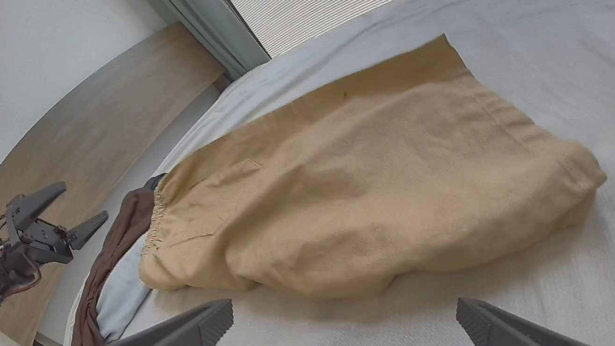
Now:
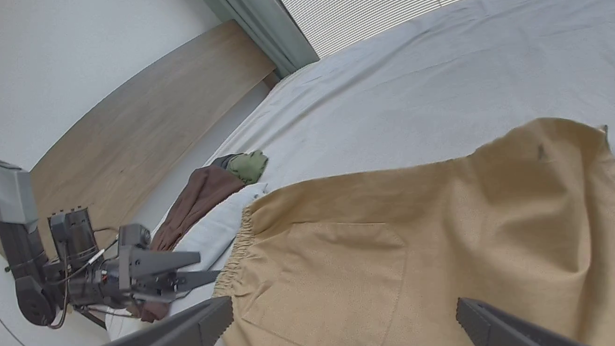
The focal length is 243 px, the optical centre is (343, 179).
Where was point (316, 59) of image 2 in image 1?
[267, 59]
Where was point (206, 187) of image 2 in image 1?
[136, 213]
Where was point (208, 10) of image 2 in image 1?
[153, 13]
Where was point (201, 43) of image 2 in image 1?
[144, 49]
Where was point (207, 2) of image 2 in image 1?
[152, 4]
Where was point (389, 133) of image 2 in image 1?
hidden
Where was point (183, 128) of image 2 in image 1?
[125, 143]
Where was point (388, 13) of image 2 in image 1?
[341, 8]
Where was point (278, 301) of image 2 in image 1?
out of view
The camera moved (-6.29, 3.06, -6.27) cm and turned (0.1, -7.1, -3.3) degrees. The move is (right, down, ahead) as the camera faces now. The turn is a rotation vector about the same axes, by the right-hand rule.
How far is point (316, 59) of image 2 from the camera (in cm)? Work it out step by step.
Same point in image 1: (267, 59)
Lens distortion: too large to triangulate
Depth ≈ 127.1 cm
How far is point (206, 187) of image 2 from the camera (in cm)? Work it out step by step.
Same point in image 1: (136, 213)
Lens distortion: too large to triangulate
Depth ≈ 53.5 cm
